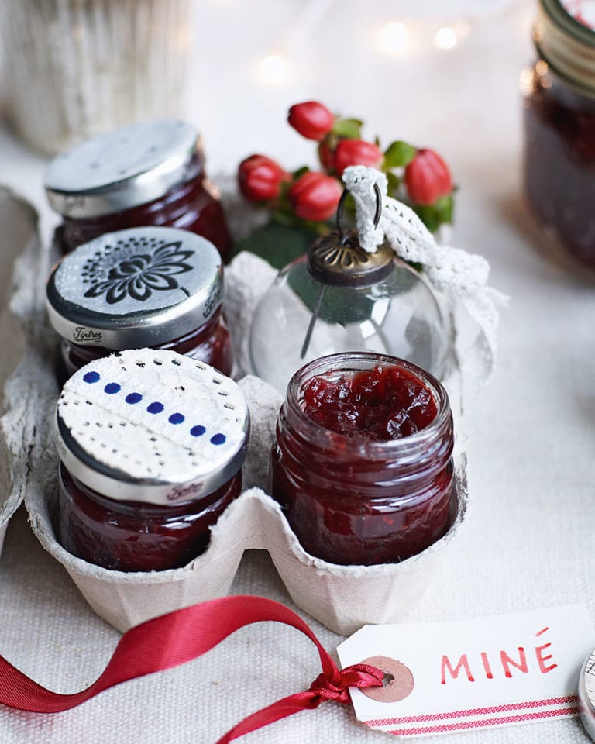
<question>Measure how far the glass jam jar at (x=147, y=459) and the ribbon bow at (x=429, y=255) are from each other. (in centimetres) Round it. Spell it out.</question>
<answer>ten centimetres</answer>
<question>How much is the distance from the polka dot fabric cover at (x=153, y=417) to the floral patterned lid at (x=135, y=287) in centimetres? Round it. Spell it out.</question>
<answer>four centimetres</answer>
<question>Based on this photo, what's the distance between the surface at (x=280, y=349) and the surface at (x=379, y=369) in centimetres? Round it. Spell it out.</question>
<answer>four centimetres</answer>
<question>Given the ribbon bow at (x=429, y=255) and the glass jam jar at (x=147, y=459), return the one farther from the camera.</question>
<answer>the ribbon bow</answer>
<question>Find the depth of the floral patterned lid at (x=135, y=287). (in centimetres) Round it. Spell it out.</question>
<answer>thirty-four centimetres</answer>
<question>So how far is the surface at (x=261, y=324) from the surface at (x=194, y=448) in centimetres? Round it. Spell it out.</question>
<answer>seven centimetres</answer>
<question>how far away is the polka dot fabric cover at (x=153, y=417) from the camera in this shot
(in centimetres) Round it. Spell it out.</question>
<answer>thirty-one centimetres</answer>
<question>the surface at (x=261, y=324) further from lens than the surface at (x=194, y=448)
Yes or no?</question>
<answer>yes</answer>
